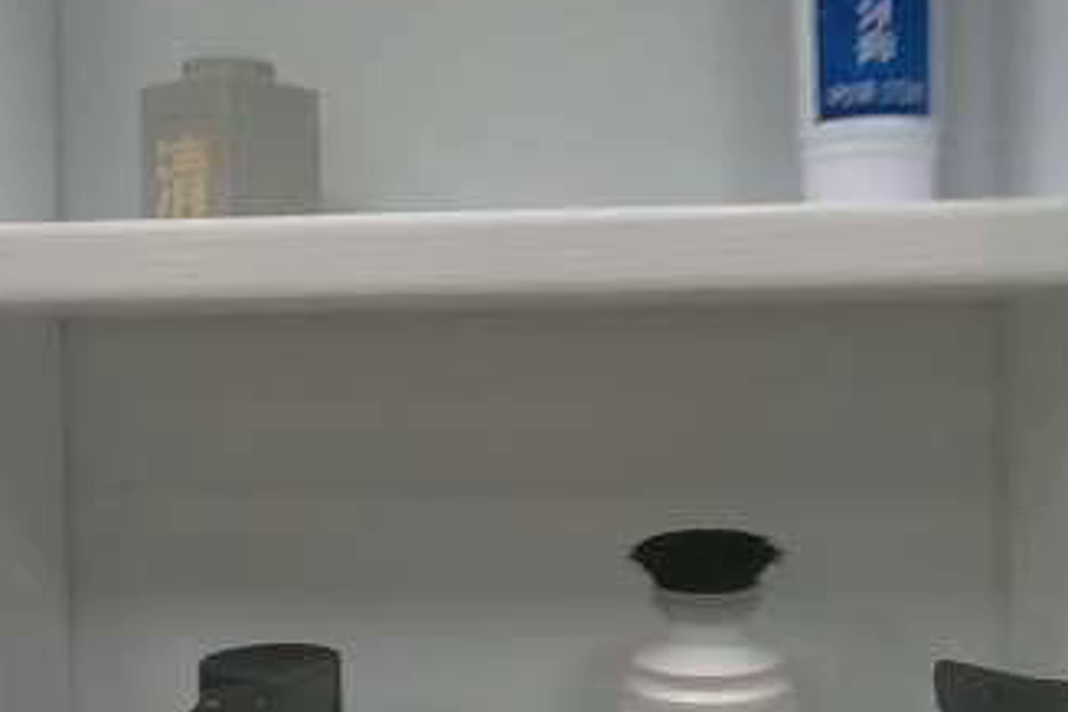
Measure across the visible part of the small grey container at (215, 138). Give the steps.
Physical size ≈ 4.3 cm
Endpoints: (142, 138), (318, 138)
Apparent size = 318 - 142 = 176 px
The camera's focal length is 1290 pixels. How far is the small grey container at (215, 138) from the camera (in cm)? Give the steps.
Distance = focal length * physical size / apparent size = 1290 * 4.3 / 176 = 31.5 cm
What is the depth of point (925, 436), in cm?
35.7
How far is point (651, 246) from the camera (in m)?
0.26
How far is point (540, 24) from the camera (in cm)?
35.9
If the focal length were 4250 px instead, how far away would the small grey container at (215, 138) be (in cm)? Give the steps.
Distance = focal length * physical size / apparent size = 4250 * 4.3 / 176 = 103.8 cm
